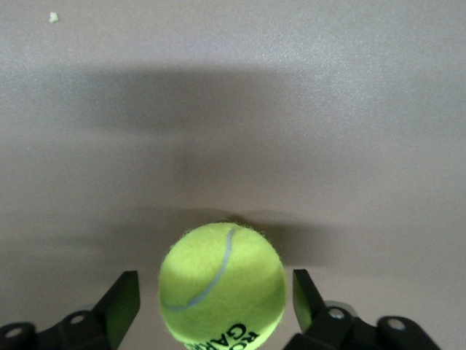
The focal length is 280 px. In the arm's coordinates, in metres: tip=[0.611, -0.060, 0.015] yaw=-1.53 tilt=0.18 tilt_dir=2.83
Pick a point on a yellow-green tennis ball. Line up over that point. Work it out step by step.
Yellow-green tennis ball: pixel (222, 282)
Going straight down, the gripper lands at: (216, 278)
Error right in the picture ~ 0.008 m
Error up in the picture ~ 0.023 m
Picture right, in the arm's axes = (cos(yaw), sin(yaw)) = (cos(-1.53), sin(-1.53)) = (0.041, -0.999)
Picture up, in the arm's axes = (-sin(yaw), cos(yaw)) = (0.999, 0.041)
Move = error right * picture right + error up * picture up = 0.008 * (0.041, -0.999) + 0.023 * (0.999, 0.041) = (0.023, -0.007) m
Goal = tip + move = (0.611, -0.060) + (0.023, -0.007) = (0.634, -0.067) m
Length of the move = sqrt(0.023**2 + (-0.007)**2) = 0.024 m
Lined up already (within 0.02 m)? 0.024 >= 0.02, so no
